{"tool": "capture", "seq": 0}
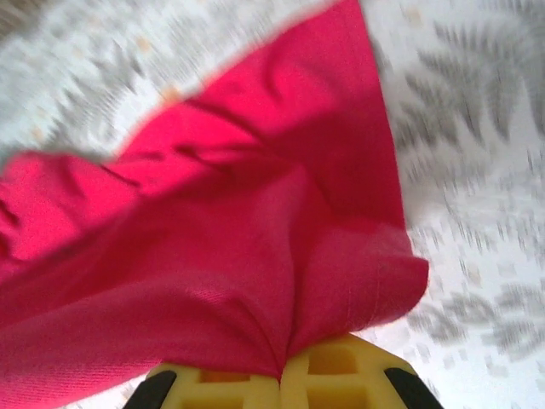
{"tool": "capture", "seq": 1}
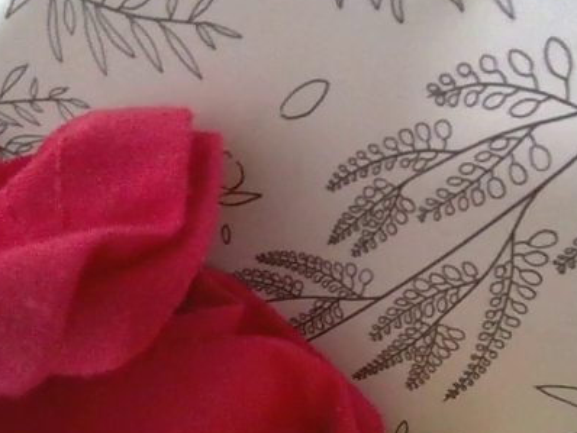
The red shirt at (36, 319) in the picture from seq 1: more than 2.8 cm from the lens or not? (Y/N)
Y.

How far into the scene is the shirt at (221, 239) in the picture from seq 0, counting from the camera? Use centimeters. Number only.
23.5

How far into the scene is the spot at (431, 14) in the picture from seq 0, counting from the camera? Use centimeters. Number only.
22.7

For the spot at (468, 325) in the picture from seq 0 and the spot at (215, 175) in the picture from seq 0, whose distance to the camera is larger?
spot at (215, 175) in the picture from seq 0

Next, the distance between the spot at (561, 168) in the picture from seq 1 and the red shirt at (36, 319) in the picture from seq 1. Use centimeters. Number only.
6.5

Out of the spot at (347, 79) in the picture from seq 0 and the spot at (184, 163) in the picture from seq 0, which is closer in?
spot at (347, 79) in the picture from seq 0

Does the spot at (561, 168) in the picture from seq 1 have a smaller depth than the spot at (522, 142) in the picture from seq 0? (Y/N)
Y.

